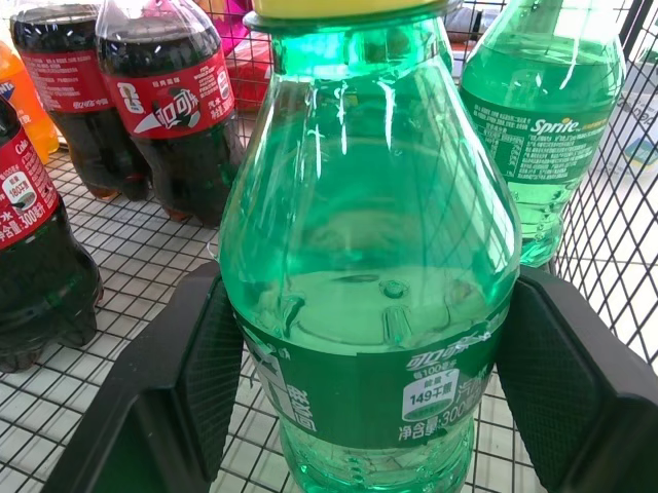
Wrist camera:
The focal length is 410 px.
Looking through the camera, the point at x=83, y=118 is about two hundred forty-one millimetres away.
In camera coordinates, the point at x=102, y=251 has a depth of two hundred sixty-eight millimetres.
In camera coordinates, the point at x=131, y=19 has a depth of one hundred ninety-seven millimetres.
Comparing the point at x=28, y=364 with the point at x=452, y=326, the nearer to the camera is the point at x=452, y=326.
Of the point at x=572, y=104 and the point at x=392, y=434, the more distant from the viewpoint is the point at x=572, y=104.
